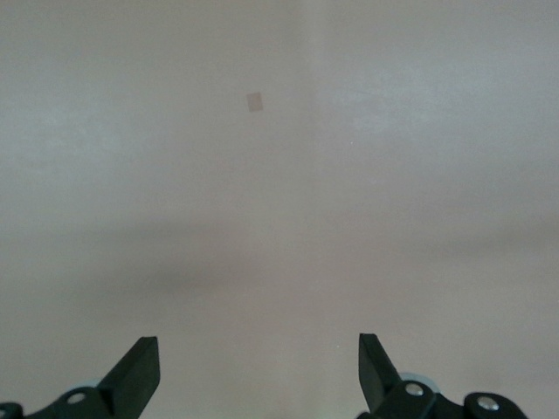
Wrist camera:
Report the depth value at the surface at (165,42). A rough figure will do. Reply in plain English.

Its depth is about 22 inches.

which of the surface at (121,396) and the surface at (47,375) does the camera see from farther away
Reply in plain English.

the surface at (47,375)

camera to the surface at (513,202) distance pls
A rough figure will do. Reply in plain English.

Roughly 24 inches from the viewpoint.

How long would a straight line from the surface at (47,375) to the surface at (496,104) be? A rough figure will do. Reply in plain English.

I get 38 inches.

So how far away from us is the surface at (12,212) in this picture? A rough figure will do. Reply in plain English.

The camera is 23 inches from the surface at (12,212).

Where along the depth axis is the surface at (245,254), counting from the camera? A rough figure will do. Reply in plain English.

It's 24 inches away.

